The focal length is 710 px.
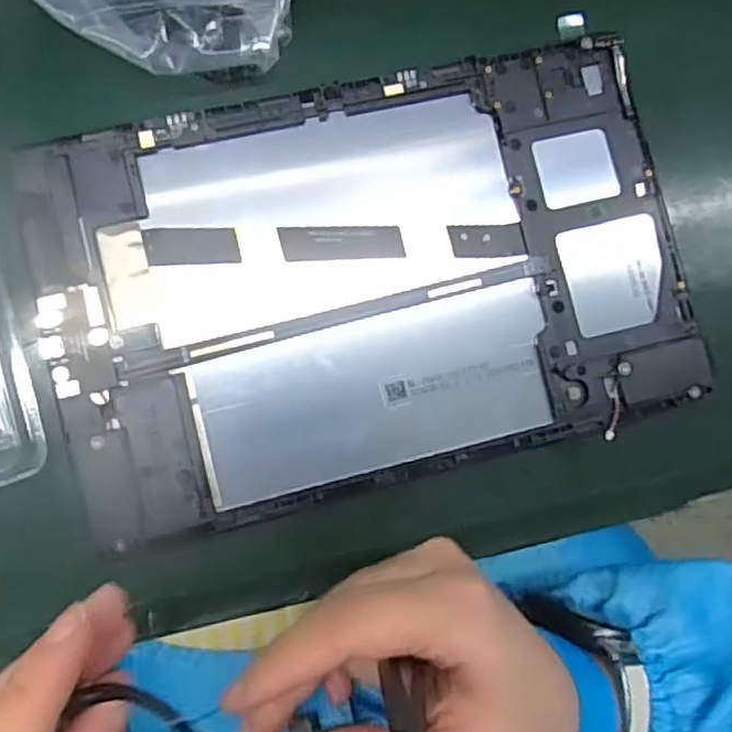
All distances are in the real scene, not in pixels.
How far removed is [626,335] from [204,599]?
193 millimetres

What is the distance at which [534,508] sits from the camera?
0.987ft

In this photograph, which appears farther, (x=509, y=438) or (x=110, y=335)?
(x=509, y=438)

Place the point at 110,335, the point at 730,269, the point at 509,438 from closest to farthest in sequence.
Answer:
the point at 110,335 < the point at 509,438 < the point at 730,269

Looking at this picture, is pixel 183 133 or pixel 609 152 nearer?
pixel 183 133

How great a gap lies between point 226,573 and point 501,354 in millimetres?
136

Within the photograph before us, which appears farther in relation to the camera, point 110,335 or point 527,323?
point 527,323

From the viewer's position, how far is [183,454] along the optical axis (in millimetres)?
250

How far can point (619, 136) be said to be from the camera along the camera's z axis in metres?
0.28

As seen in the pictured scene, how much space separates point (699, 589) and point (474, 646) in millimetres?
137

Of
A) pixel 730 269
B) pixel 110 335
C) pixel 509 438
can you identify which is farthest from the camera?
pixel 730 269

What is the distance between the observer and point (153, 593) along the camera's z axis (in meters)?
0.27

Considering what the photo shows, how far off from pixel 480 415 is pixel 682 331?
88 millimetres

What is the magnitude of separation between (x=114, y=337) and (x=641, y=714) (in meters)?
0.23

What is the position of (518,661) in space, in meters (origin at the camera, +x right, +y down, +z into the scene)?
(0.045, 0.088, 0.220)

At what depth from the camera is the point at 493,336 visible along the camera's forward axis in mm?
275

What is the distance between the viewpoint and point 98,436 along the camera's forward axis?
0.800 ft

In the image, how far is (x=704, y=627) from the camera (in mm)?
292

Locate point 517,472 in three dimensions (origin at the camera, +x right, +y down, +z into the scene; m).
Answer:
(0.063, 0.044, 0.302)

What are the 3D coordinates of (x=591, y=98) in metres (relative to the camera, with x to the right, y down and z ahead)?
(0.090, -0.107, 0.281)

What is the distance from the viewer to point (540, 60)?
0.909 ft

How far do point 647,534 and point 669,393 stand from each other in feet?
2.98

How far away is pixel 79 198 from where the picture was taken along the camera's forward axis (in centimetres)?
24.5
